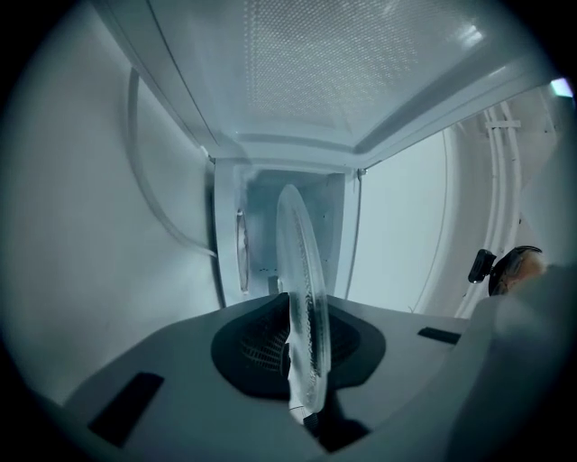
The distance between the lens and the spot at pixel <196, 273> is 0.167 m.
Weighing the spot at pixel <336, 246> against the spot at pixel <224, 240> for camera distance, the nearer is the spot at pixel <224, 240>.
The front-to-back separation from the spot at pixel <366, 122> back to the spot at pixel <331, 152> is 0.061 m.
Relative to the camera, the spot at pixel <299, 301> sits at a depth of 0.098 m.
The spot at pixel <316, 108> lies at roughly 0.095 m from the camera.
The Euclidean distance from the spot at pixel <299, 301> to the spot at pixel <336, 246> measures 0.163 m.
